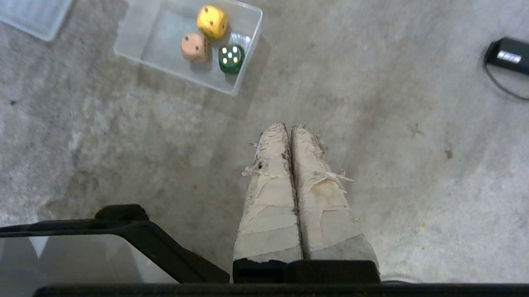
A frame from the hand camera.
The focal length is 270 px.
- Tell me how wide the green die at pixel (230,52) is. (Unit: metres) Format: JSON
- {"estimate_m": 0.051}
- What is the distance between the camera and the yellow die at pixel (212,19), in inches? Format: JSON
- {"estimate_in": 21.3}
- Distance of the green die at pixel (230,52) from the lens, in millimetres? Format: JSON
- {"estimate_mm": 536}
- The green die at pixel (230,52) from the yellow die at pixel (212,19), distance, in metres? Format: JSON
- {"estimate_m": 0.080}
